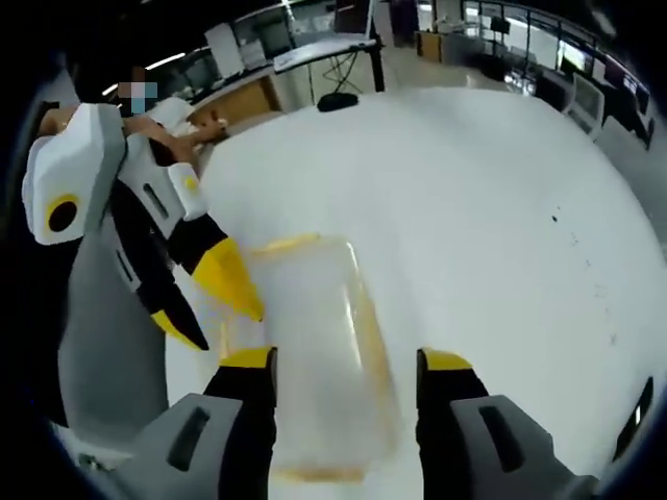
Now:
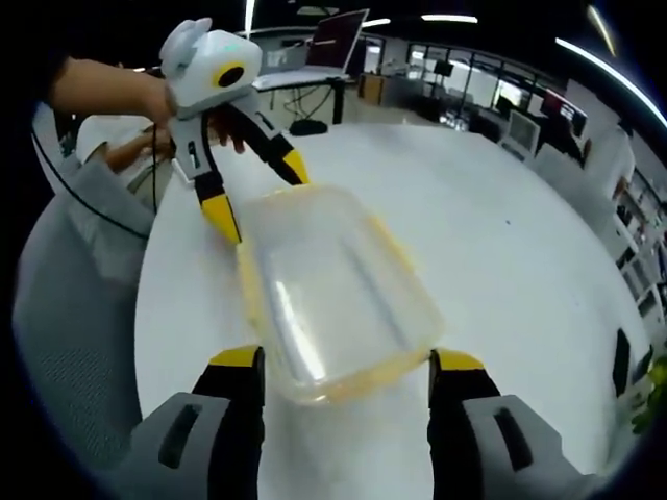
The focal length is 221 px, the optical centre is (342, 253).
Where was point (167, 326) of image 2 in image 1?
hidden
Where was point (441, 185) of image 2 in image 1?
[476, 166]
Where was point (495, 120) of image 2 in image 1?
[561, 83]
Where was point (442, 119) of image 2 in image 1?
[507, 79]
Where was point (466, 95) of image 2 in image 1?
[529, 54]
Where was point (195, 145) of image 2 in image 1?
moved
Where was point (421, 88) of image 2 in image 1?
[482, 45]
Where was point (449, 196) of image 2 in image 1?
[484, 180]
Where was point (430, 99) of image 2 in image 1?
[493, 57]
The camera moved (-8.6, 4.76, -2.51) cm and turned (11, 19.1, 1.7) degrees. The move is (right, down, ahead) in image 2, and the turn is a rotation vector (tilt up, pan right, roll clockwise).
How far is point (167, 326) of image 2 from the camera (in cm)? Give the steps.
Match in image 1: hidden, so can't triangulate
Depth ~ 16.6 cm
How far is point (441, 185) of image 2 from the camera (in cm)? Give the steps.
Match in image 1: (476, 166)
Lens distortion: too large to triangulate
Depth ~ 36.7 cm
